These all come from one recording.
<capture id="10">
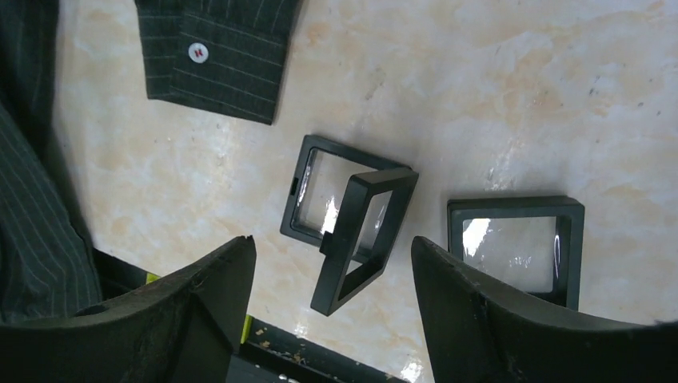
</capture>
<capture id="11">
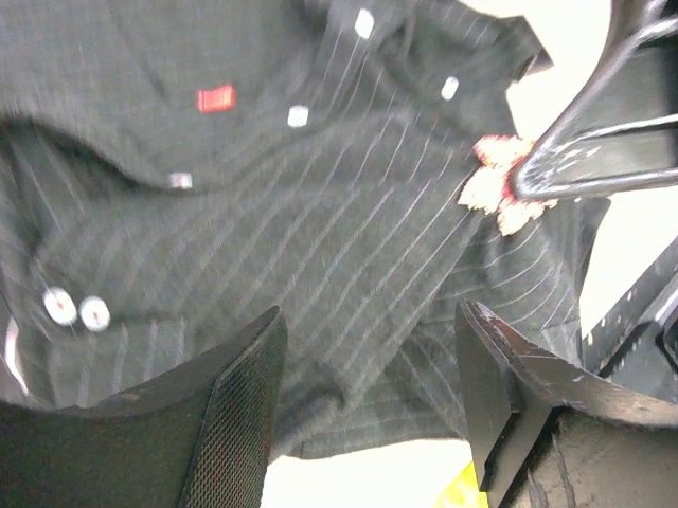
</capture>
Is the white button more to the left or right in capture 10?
left
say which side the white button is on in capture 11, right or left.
left
